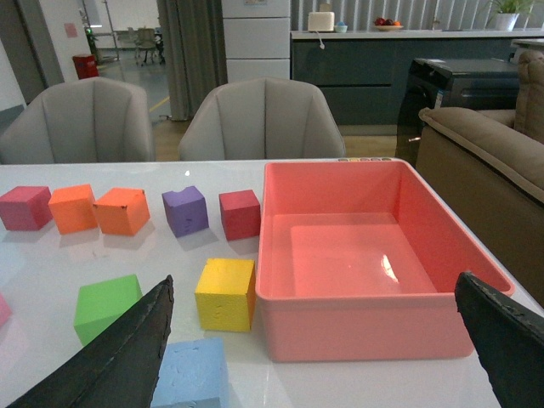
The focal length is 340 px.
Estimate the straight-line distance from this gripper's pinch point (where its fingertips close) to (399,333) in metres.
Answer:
0.29

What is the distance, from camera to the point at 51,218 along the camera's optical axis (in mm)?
637

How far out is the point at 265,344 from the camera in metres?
0.39

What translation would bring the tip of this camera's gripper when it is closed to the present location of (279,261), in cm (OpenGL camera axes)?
(0.2, -5.9, -41.9)

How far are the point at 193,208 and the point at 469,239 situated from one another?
40.3cm

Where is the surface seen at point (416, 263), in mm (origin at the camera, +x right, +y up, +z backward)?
(217, -83, -507)

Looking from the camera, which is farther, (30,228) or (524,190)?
(524,190)

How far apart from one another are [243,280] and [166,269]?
6.93 inches

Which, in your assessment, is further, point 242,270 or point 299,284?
point 299,284

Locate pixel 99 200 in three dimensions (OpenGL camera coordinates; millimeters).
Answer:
(-293, 14, -573)

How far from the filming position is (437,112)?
1.65m

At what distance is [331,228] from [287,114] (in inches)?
20.29

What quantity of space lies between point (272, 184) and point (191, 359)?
34.0 cm

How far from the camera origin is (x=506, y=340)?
0.261ft

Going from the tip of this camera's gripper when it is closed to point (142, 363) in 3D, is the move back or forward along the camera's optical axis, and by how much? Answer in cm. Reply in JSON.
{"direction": "back", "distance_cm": 2.0}

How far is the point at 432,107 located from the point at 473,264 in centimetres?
175.5

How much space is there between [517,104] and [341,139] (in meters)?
1.19

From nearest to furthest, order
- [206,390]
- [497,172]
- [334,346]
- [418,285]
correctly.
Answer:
[206,390], [334,346], [418,285], [497,172]

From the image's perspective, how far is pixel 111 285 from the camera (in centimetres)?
38.1

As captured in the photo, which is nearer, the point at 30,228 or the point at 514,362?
the point at 514,362

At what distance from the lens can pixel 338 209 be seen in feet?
2.05

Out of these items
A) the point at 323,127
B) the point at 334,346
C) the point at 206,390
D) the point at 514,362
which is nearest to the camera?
the point at 514,362

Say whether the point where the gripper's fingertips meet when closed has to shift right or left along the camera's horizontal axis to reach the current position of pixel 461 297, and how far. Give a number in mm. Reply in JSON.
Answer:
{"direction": "right", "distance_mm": 47}

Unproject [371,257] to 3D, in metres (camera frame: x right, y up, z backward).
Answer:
(0.153, -0.077, -0.522)

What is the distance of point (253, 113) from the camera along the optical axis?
39.62 inches

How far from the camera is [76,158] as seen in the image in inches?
42.37

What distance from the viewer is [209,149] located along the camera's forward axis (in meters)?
0.97
